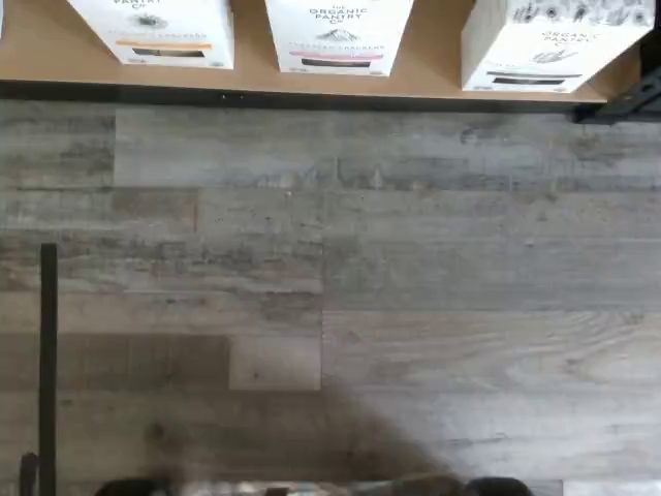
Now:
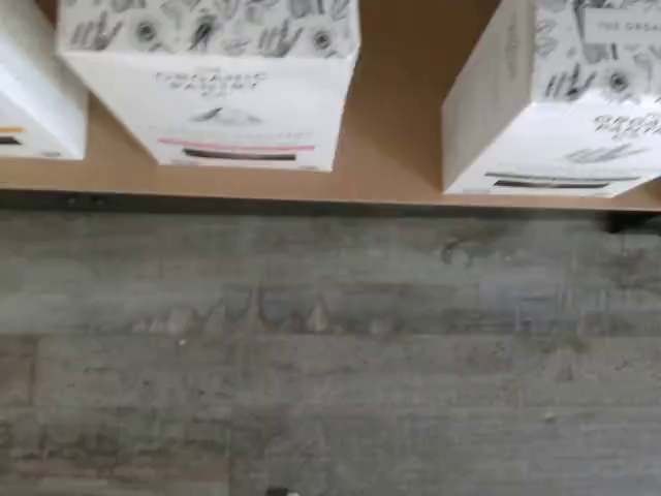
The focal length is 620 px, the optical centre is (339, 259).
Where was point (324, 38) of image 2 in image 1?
out of view
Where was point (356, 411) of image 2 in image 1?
[402, 239]
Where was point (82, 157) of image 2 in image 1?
[232, 67]
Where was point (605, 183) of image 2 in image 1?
[562, 79]
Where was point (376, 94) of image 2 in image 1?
[419, 25]
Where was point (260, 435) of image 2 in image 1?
[340, 252]
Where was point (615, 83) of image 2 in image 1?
[549, 12]
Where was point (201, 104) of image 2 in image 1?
[327, 27]
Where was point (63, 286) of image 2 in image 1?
[212, 157]
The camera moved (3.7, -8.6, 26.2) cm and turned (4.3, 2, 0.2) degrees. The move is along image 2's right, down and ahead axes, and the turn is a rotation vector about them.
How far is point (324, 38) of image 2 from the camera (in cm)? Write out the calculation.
Same point in image 1: out of view, so can't triangulate
Estimated depth ~ 25.7 cm
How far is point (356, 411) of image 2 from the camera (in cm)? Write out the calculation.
Same point in image 1: (402, 239)
Lens distortion: small
Corrected for the turn = (402, 239) rotated by (-4.3, -2, -0.2) degrees = (380, 285)
Disparity in y = 285 - 411 = -126 px
Pixels from centre = 285 - 259 = 26 px
Depth = (focal length * move down - pixels from centre * move ahead) / disparity = (620 * (-8.6) - 26 * 26.2) / (-126) = (-5332 - 681.2) / (-126) = -6013.2 / (-126) = 47.7 cm
